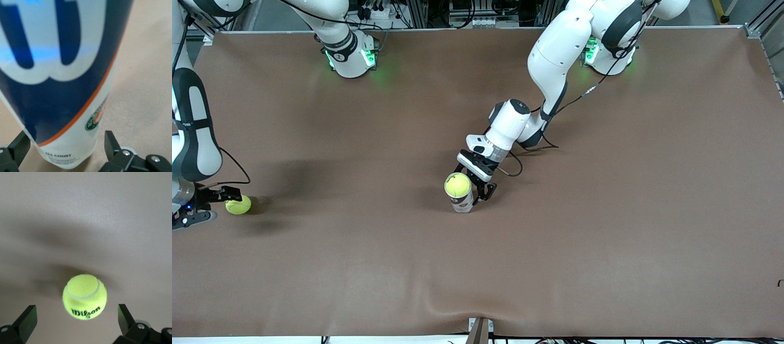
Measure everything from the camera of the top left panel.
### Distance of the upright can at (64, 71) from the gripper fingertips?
0.117 m away.

